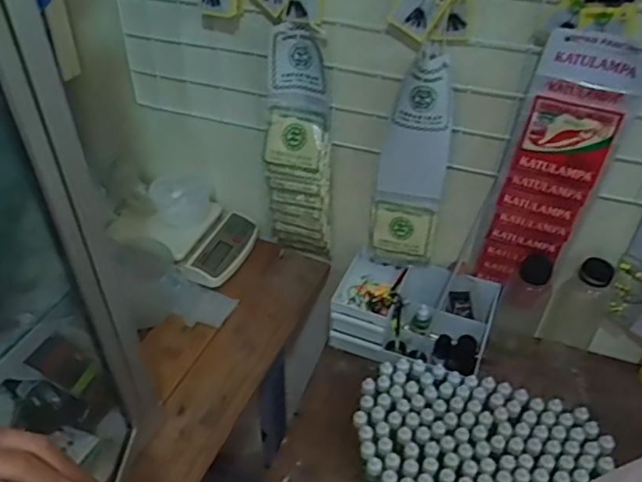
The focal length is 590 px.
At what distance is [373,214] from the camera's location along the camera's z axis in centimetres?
88.0

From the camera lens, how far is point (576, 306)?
0.879 metres

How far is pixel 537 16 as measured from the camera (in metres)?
0.663

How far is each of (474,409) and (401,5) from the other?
1.714 ft

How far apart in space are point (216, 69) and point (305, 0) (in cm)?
18.4

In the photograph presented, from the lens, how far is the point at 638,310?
0.818m

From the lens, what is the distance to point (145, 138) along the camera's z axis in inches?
37.89

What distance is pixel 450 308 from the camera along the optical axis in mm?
926

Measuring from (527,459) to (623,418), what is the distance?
0.671 feet

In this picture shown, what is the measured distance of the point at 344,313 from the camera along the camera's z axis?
0.881 m

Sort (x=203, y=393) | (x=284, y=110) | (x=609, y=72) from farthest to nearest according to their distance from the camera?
(x=284, y=110) → (x=203, y=393) → (x=609, y=72)

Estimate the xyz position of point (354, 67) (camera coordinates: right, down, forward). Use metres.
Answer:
(0.044, -0.226, 0.777)

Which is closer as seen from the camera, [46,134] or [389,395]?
[46,134]

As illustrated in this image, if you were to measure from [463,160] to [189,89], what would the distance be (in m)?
0.418

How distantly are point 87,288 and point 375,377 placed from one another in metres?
0.448

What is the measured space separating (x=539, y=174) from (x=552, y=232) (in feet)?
0.319

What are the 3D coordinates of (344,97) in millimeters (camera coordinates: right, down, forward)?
(32, -193, 803)

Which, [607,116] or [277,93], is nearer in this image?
[607,116]

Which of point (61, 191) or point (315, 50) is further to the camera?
point (315, 50)

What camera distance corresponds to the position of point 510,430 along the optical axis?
2.554ft

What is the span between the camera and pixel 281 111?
0.841 metres

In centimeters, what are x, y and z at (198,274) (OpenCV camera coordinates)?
(-18.7, 5.1, 89.2)

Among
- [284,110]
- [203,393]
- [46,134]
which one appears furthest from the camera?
[284,110]
